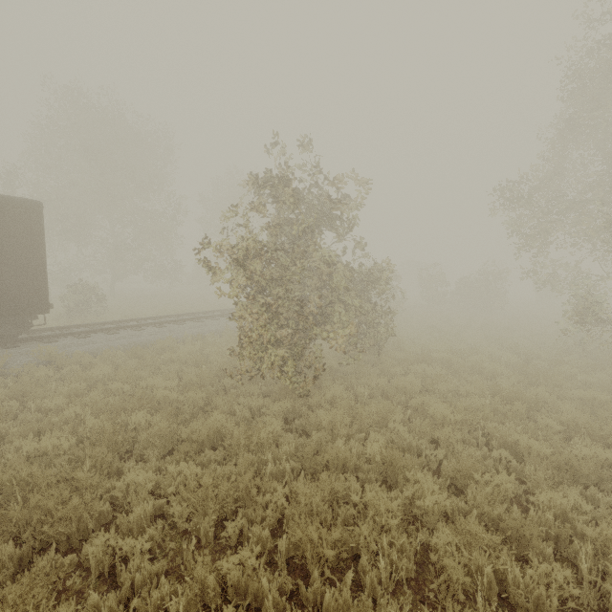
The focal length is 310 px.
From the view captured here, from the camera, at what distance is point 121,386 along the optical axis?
25.7ft

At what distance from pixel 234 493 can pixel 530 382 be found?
973 centimetres

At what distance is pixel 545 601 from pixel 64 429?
7.53 metres

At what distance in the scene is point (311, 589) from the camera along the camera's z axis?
3.40 meters

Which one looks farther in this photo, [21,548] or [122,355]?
[122,355]

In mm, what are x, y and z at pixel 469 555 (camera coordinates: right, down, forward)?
(1967, 3005, 3691)

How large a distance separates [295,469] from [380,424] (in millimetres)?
2438

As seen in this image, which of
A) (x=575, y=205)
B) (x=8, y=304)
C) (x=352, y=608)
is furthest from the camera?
(x=575, y=205)

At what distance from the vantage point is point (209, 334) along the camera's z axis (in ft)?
46.6

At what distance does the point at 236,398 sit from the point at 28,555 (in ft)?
14.2

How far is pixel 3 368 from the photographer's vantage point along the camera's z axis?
8.96 metres

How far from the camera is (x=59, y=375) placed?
8547 millimetres

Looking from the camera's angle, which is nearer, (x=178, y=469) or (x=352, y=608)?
(x=352, y=608)

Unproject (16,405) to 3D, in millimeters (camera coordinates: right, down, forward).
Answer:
(-6207, 2144, 6566)

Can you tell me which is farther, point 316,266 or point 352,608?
point 316,266

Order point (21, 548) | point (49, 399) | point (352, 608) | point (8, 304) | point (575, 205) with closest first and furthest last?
point (352, 608)
point (21, 548)
point (49, 399)
point (8, 304)
point (575, 205)

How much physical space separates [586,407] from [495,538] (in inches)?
234

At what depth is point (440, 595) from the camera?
3305 mm

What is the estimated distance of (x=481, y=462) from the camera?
5.66 meters

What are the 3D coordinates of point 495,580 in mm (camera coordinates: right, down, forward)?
(2175, 3150, 3506)

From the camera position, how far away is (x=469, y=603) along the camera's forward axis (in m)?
3.36

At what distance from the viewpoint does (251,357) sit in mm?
7309
